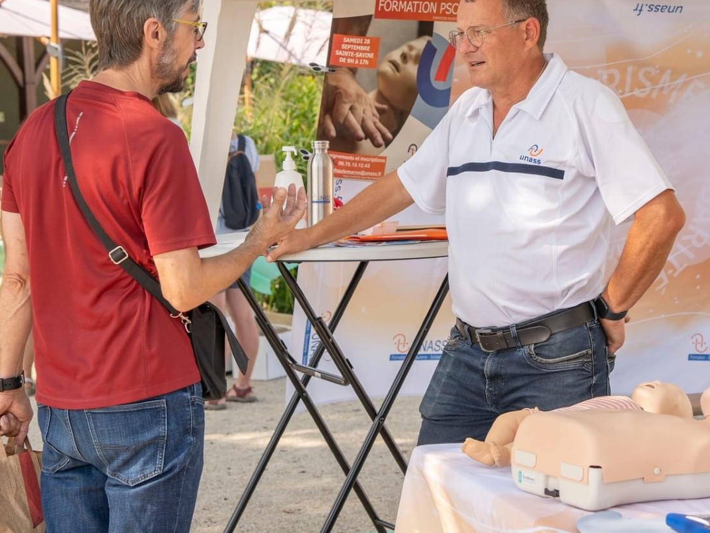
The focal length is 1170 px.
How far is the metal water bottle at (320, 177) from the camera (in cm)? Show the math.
Opposite edges: (319, 140), (319, 221)
Actual size ≈ 25.9 cm
Size in pixels = 221 - 140 = 81 px
Distance from the camera = focal length × actual size / size in pixels = 1170 × 25.9 / 81 = 374.1 cm
